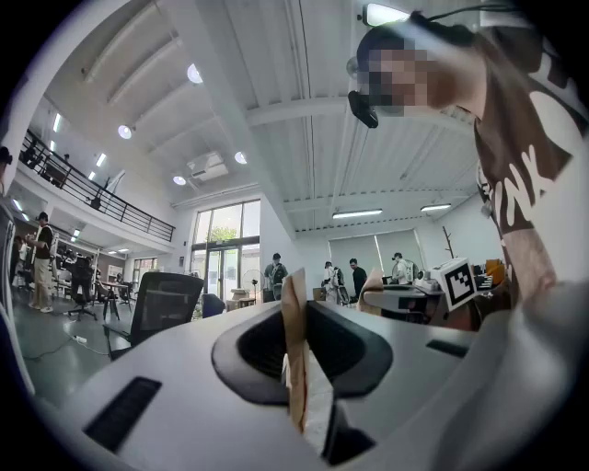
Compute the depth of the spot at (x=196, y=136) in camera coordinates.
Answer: 147.6 in
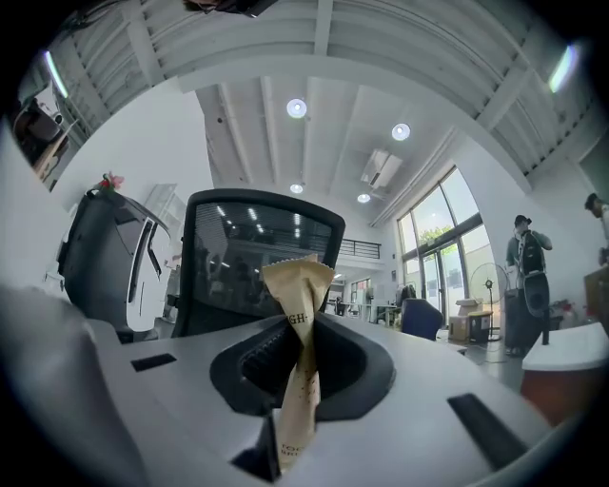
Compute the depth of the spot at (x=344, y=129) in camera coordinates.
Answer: 158.1 in
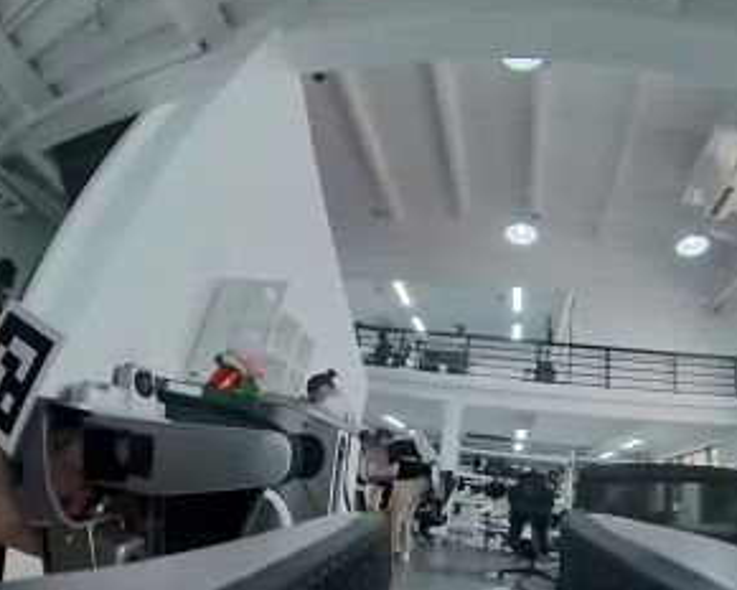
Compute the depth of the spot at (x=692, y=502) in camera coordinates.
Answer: 21.7 in
